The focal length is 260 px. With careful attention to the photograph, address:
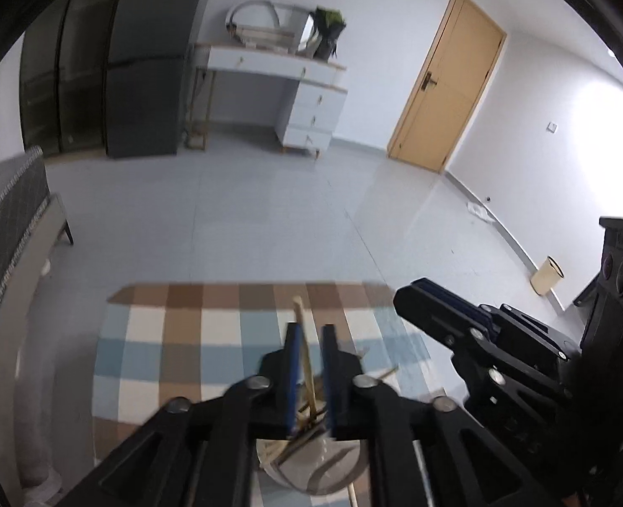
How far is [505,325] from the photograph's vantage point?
4.35 inches

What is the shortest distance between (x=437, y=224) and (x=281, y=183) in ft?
3.696

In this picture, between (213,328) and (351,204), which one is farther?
(351,204)

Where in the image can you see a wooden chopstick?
(303, 340)

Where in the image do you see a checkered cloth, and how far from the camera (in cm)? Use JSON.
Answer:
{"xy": [175, 344], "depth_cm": 32.7}

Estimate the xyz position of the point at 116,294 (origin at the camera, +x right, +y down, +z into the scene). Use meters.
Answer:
(-0.329, 0.063, 0.342)

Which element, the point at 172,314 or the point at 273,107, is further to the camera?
the point at 273,107

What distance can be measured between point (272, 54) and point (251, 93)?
0.619 meters

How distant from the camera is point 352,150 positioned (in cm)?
229.4

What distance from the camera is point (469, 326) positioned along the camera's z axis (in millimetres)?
99

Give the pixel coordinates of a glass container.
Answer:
[309, 470]

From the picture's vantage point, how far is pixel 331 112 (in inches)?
61.25

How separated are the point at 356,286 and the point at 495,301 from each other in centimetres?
129.3

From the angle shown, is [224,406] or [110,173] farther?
[110,173]

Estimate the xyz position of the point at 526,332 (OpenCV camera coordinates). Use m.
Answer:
(0.121, 0.042, 0.102)

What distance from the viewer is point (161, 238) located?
90.4 cm

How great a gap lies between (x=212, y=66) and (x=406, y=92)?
5.756ft

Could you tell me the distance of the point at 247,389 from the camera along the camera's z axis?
6.9 cm

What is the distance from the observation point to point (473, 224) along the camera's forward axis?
200.9cm

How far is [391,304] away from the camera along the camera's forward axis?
0.508m
